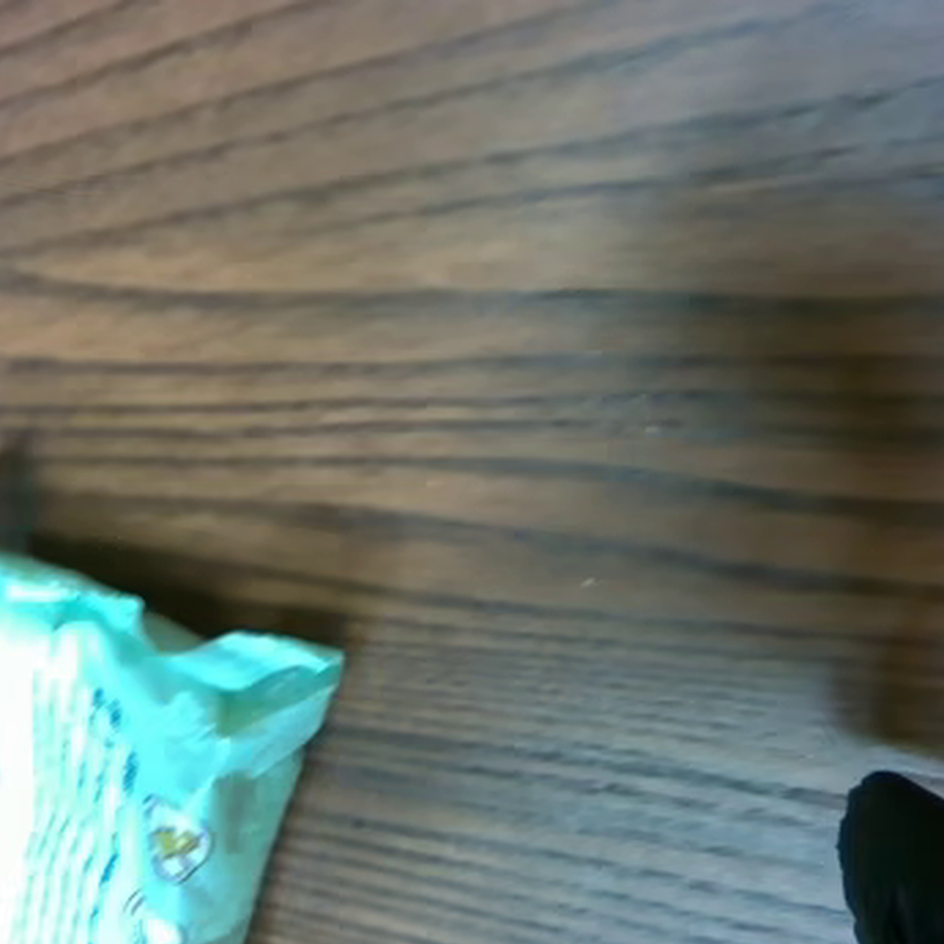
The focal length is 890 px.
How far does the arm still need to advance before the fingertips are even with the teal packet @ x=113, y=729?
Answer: approx. 0.021 meters
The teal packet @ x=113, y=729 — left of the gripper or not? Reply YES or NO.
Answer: YES
